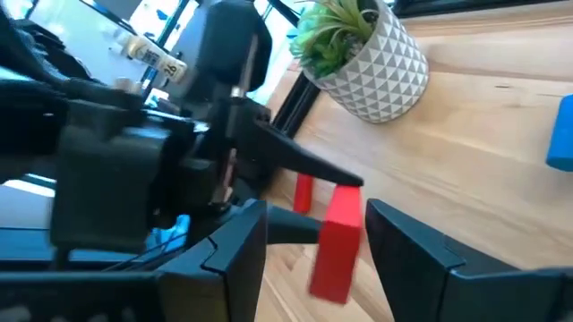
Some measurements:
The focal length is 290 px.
To aim the arm at the red block at column 341, row 232, jog it 0.7 cm right and 0.2 cm down.
The gap between the jaw tips and the blue cylinder at column 560, row 153 is about 25.6 cm.
